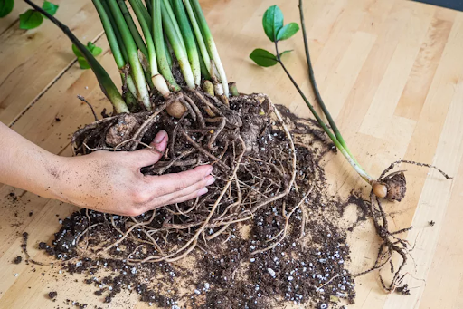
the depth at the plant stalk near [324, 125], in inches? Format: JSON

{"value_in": 34.7}

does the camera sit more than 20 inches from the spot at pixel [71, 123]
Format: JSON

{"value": true}

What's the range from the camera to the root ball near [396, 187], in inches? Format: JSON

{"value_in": 32.2}

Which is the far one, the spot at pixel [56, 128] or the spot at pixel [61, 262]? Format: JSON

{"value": "spot at pixel [56, 128]"}

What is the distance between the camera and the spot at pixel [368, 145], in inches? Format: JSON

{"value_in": 35.0}

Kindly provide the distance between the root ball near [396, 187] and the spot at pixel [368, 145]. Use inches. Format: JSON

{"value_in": 3.5}

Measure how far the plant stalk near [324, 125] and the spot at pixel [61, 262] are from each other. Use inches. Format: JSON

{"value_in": 13.6}

